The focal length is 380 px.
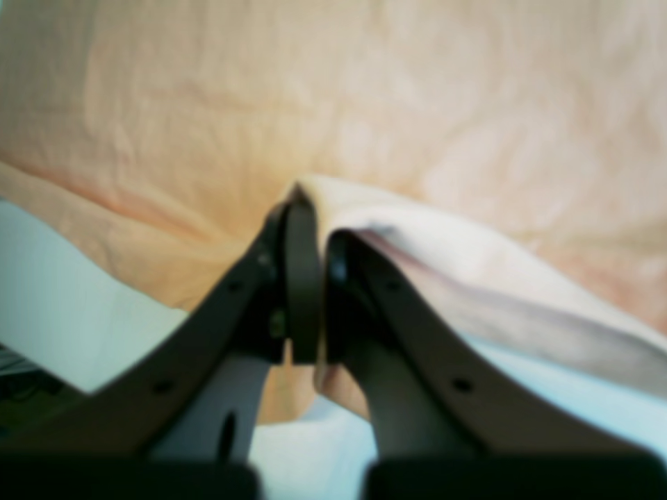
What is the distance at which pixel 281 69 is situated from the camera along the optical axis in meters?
0.22

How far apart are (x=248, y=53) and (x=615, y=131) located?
7.62 inches

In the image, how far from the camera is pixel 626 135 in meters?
0.14

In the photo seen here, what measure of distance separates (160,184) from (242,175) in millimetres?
74

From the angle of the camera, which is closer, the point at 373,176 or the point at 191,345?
the point at 191,345

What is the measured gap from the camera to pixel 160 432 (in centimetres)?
4.9

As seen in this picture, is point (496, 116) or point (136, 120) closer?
point (496, 116)

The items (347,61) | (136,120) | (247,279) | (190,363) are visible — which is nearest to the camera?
(190,363)

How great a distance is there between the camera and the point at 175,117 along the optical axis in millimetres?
256

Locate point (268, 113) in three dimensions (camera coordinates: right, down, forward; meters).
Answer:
(-0.038, -0.079, 0.220)

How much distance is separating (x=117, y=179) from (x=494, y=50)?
26.1 centimetres

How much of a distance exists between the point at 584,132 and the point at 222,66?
20.2 cm

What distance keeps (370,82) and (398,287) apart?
0.14 meters

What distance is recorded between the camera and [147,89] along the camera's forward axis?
0.892 ft

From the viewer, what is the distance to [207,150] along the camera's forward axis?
241 mm

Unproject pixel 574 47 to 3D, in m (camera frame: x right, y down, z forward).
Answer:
(0.094, -0.079, 0.153)

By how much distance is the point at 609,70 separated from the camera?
148mm

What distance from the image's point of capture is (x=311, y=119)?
205 mm

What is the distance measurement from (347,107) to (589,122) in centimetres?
10.5

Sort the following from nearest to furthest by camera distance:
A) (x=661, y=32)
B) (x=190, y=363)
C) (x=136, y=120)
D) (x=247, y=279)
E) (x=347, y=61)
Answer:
1. (x=190, y=363)
2. (x=247, y=279)
3. (x=661, y=32)
4. (x=347, y=61)
5. (x=136, y=120)

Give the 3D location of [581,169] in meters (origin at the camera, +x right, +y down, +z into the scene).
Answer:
(0.095, -0.031, 0.151)

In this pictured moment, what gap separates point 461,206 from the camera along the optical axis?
167mm

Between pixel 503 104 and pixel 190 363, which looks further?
pixel 503 104
